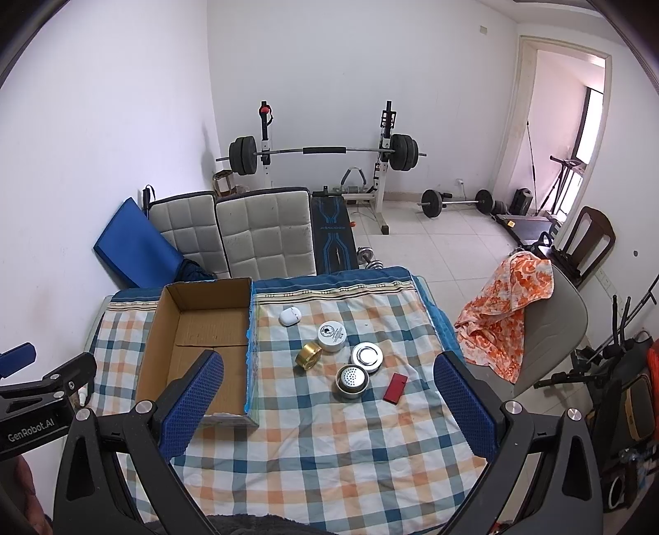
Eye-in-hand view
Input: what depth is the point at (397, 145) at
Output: 1819 millimeters.
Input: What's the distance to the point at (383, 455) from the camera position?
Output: 420 millimeters.
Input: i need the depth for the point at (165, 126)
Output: 1071 millimeters.
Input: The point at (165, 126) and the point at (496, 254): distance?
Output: 2835 millimeters.
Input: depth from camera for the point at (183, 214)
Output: 1040 millimeters.
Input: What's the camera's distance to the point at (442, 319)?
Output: 658 millimeters.
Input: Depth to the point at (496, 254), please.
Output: 2046 millimeters.
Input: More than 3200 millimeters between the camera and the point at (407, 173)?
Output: No.
